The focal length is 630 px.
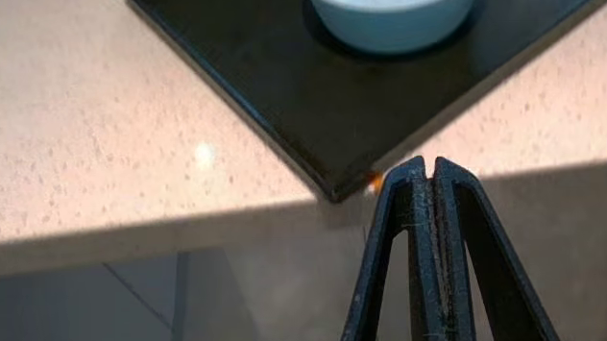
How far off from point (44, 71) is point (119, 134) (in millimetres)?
80

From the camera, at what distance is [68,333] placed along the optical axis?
762 mm

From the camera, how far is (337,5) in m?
0.350

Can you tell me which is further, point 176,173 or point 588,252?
point 588,252

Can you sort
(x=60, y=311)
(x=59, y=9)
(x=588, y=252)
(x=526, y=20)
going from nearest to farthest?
(x=526, y=20), (x=59, y=9), (x=60, y=311), (x=588, y=252)

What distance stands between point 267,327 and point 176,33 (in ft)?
2.714

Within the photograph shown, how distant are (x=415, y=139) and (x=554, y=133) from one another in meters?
0.076

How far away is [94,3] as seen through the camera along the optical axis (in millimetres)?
447

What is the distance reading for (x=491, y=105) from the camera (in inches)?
13.59

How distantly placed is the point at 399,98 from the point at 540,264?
0.885m

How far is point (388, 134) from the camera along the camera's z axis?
34.2 centimetres

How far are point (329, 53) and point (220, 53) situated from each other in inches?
2.67

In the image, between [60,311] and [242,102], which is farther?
[60,311]

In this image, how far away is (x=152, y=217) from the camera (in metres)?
0.338

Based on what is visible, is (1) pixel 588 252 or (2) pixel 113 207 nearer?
(2) pixel 113 207

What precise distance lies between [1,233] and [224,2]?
0.636 ft

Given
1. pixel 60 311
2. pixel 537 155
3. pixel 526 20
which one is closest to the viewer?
pixel 537 155

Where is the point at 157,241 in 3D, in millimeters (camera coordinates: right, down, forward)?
(-78, 39, 350)

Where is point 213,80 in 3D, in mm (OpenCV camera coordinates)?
(-50, -51, 374)

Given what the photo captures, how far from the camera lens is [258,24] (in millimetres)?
407

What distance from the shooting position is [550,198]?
331 mm

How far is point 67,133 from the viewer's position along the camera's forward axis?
0.380 meters

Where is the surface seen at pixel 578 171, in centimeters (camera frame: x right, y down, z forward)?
(14.5, 0.0, 31.7)
